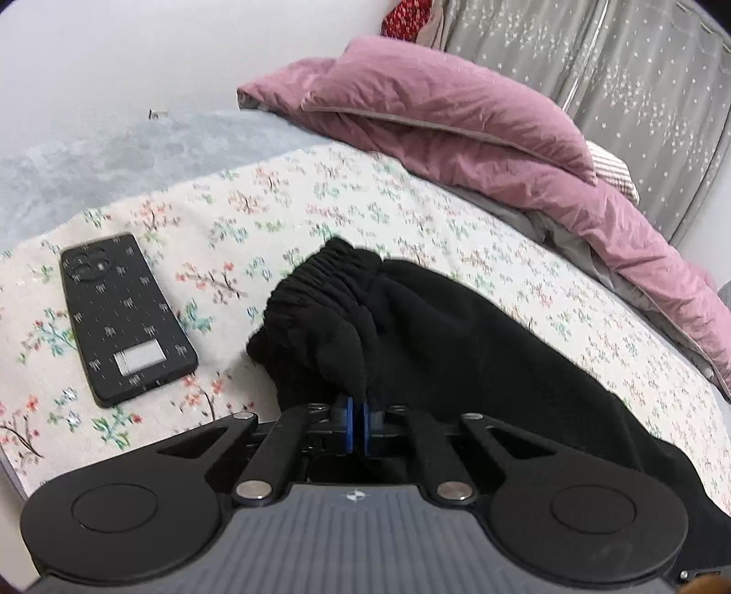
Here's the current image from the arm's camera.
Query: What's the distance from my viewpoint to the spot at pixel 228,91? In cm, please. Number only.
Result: 112.7
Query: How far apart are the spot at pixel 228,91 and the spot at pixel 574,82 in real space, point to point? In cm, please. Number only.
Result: 191.4
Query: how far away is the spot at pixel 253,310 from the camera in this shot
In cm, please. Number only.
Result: 23.6
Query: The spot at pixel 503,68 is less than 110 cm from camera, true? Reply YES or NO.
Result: NO
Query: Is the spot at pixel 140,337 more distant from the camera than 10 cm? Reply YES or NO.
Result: YES
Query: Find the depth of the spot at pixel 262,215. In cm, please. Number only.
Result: 33.9
